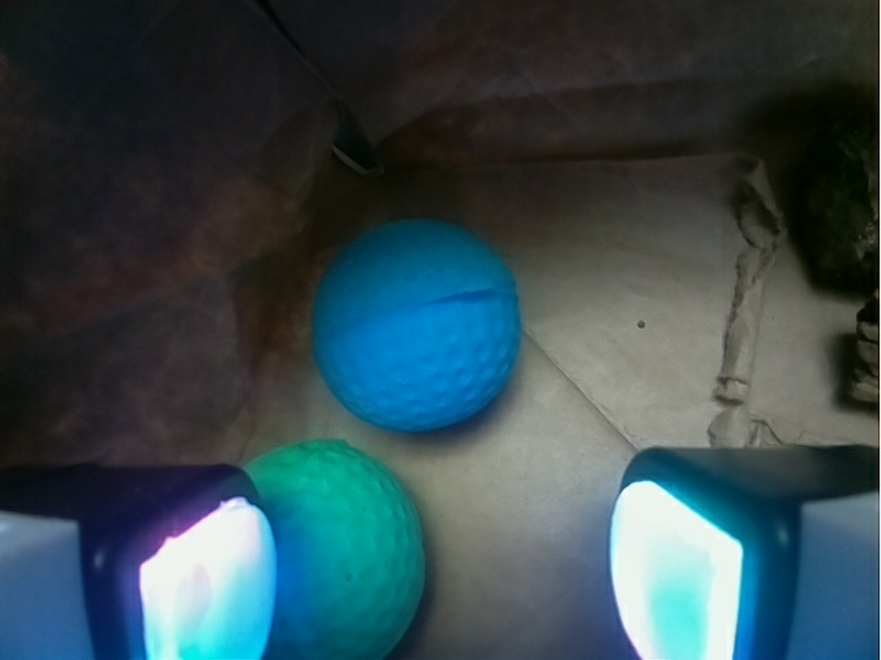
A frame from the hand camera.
Does the blue ball near (417, 310) stay within the width that fits between gripper fingers opened to 0.06 m? Write 1 for yes and 0 for no.
1
On screen, must the blue ball near (417, 310) move down or up to reach the green ball near (344, 519)?
down
